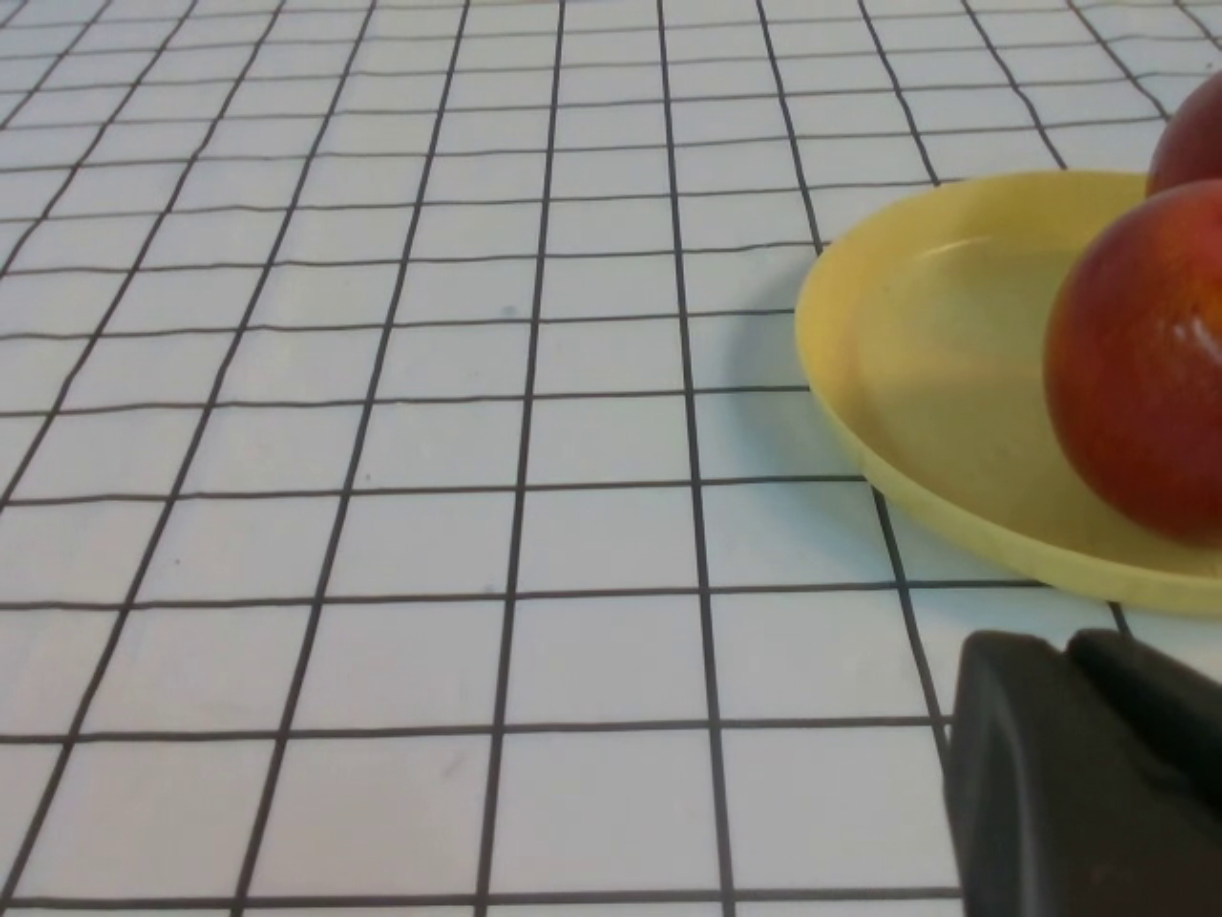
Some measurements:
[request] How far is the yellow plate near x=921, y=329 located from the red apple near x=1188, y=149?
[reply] A straight line from the yellow plate near x=921, y=329 to the red apple near x=1188, y=149 would be 8.4cm long.
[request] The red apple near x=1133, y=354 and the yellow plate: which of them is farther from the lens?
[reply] Looking at the red apple near x=1133, y=354 and the yellow plate, the one further back is the yellow plate.
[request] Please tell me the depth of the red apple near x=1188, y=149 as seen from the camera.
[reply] In camera coordinates, the red apple near x=1188, y=149 has a depth of 30.1cm.
